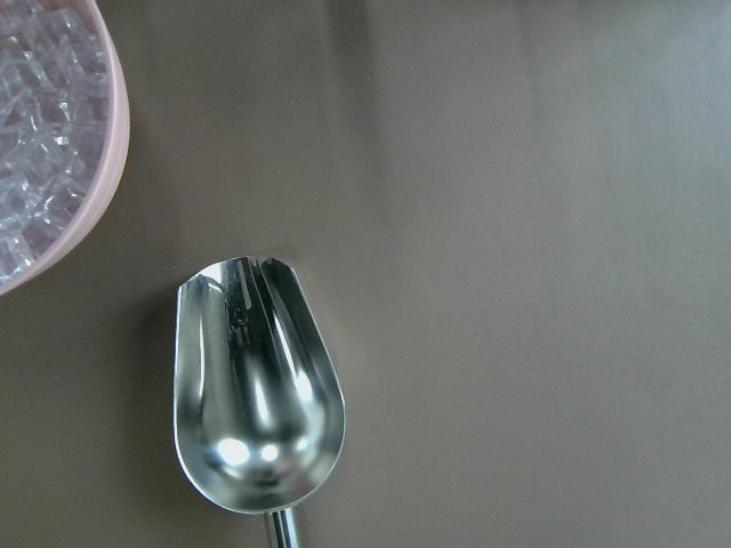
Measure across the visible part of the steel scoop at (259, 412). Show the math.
Real size ≈ 14.6 cm
Edges: (259, 259), (259, 513)
Size in pixels = 513 - 259 = 254 px
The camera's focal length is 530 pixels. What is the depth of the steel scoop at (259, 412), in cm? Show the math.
Depth = focal length · real size / size in pixels = 530 · 14.6 / 254 = 30.5 cm
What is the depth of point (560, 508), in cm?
36.4
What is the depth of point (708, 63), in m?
0.362
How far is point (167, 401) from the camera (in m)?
0.334
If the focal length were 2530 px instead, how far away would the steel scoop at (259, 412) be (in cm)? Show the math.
Depth = focal length · real size / size in pixels = 2530 · 14.6 / 254 = 145.4 cm
